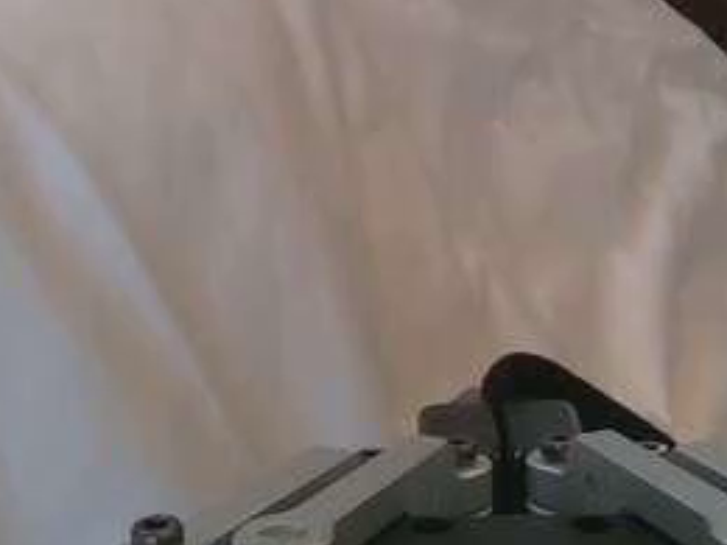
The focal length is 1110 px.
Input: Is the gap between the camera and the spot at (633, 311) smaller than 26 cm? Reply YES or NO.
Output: NO.
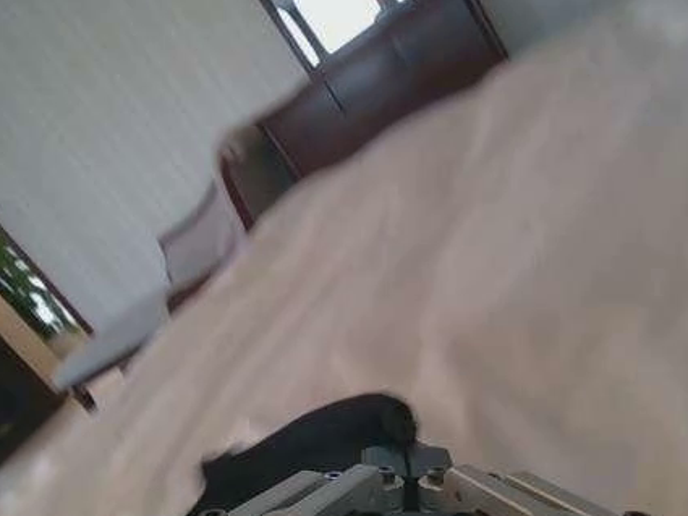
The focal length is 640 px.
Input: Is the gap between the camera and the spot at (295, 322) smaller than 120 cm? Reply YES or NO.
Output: YES.
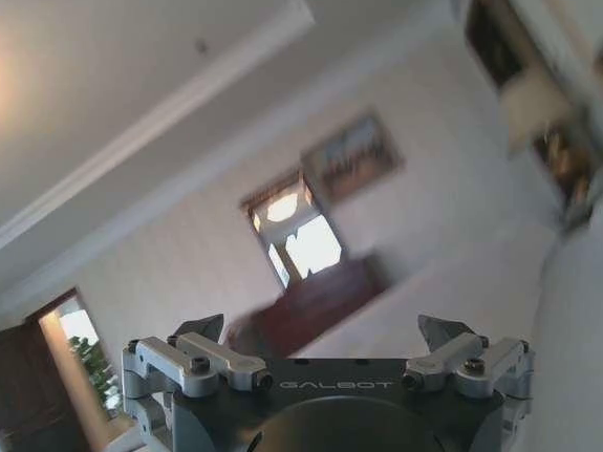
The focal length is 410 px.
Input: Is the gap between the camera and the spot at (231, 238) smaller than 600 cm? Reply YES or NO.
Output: YES.
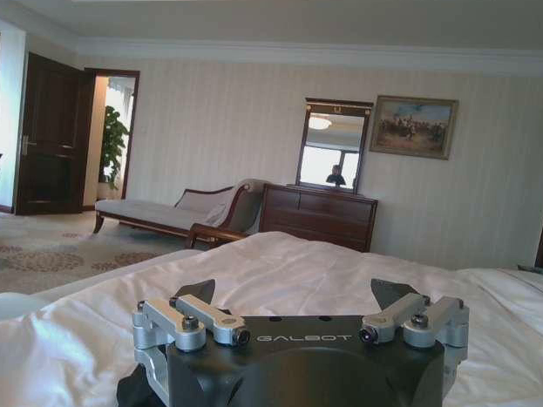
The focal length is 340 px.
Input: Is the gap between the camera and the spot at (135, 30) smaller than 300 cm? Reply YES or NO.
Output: NO.
